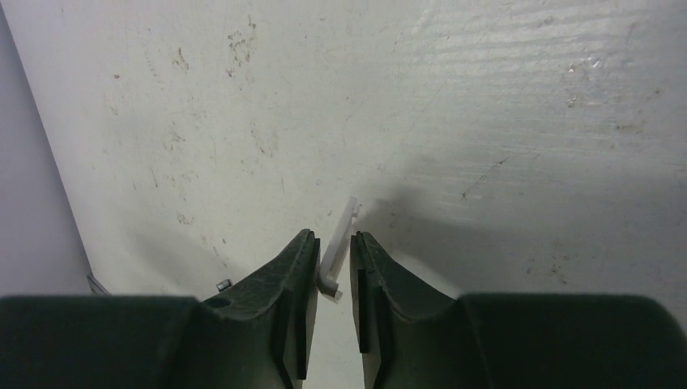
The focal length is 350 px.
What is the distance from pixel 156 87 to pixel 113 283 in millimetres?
445

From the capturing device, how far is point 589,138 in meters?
0.097

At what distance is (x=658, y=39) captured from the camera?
0.082 metres

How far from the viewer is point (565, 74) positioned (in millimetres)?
96

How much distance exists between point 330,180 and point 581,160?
0.332 feet

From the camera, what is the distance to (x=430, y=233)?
0.140m

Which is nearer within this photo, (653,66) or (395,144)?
(653,66)

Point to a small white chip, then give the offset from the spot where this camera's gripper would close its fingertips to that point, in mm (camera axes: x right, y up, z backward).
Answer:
(347, 219), offset (6, 8, 0)

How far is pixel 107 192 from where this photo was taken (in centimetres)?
43.6

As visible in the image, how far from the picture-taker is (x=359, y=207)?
0.159 meters

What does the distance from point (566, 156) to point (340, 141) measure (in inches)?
3.44

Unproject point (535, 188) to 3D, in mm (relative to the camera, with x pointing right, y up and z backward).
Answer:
(61, 2, -109)

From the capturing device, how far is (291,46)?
0.527 feet

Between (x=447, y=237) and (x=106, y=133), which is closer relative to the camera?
(x=447, y=237)

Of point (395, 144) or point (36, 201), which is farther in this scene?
point (36, 201)

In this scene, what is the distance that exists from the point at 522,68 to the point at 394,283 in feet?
0.239

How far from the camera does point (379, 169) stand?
148mm

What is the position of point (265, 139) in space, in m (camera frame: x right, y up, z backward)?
(-0.041, 0.030, -0.193)
